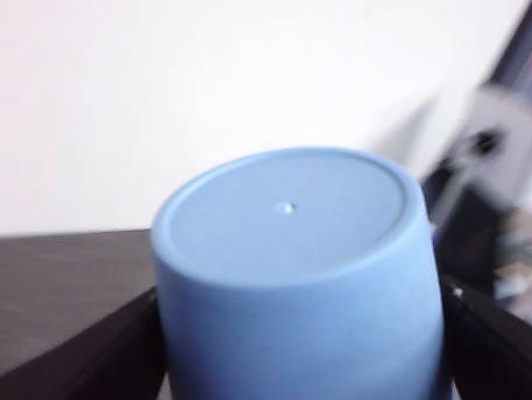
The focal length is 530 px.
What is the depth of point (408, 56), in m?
1.036
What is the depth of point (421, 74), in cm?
109.6
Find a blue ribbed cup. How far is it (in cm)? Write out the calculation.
Location: (289, 229)
Edges: (165, 338), (440, 298)
Apparent size = sqrt((440 - 165)^2 + (338 - 298)^2) = 278 px
Actual size: about 5.5 cm
Distance = focal length * actual size / apparent size = 530 * 5.5 / 278 = 10.5 cm
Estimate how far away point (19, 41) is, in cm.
57.6
